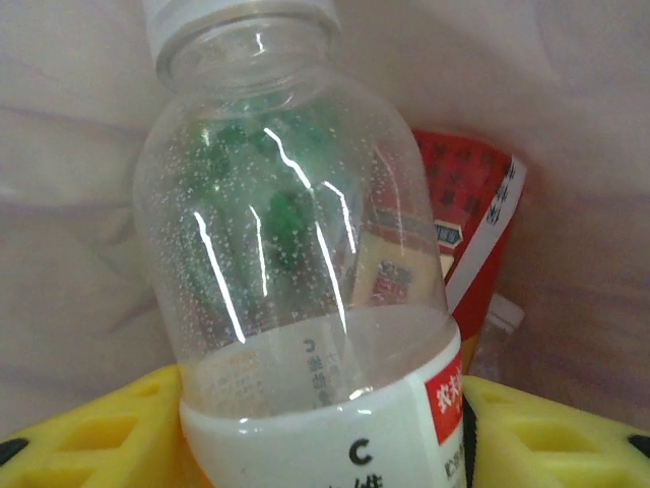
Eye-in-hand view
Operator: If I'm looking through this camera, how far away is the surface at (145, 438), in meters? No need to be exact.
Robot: 0.06
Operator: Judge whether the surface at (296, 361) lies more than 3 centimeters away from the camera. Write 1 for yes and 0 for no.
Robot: 1
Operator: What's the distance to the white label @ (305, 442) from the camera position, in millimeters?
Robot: 56
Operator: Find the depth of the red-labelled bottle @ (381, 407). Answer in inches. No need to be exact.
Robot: 2
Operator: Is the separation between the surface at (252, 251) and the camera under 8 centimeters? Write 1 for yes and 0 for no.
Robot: 1
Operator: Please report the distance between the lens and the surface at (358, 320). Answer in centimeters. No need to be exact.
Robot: 6
